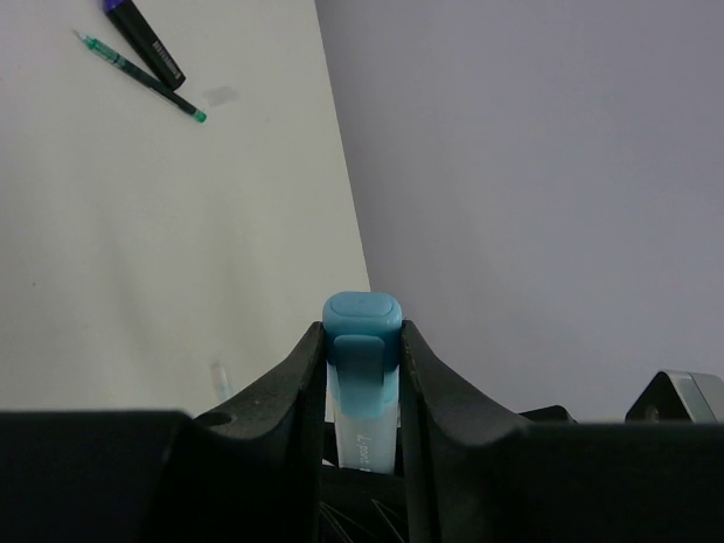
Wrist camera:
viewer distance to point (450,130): 69.3 cm
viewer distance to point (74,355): 30.4 cm
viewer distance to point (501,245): 68.0 cm
